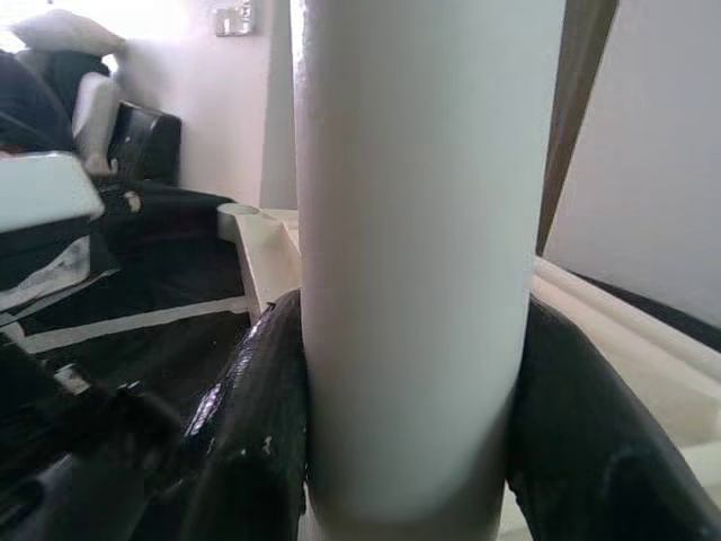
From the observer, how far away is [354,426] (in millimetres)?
66

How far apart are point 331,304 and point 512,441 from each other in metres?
0.04

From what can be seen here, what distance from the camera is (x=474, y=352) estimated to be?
2.46 inches

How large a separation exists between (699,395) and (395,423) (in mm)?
257

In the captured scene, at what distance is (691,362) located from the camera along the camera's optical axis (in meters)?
0.27

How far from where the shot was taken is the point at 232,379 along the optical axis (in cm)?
6.5

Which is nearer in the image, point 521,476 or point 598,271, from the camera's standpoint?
point 521,476

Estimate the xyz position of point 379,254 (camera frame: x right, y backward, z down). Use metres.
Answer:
(0.002, -0.060, -0.001)

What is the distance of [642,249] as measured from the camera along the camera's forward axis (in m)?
0.51

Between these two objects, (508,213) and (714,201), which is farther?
(714,201)

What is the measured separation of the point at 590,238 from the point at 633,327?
0.919 feet

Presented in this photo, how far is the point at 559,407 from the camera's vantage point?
6.1 centimetres

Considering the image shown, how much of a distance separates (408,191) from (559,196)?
59.9 centimetres

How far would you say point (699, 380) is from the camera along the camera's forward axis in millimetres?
252

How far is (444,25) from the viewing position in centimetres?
5.4

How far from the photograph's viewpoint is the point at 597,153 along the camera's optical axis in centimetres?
55.7

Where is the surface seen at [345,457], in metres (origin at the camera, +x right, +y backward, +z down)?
(-0.002, -0.068, 0.029)

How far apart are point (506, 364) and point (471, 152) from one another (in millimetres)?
31

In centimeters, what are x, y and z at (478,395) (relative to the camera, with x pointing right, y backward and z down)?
(1.7, -6.4, 1.8)

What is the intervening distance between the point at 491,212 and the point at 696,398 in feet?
0.84

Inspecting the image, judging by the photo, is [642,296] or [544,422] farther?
[642,296]
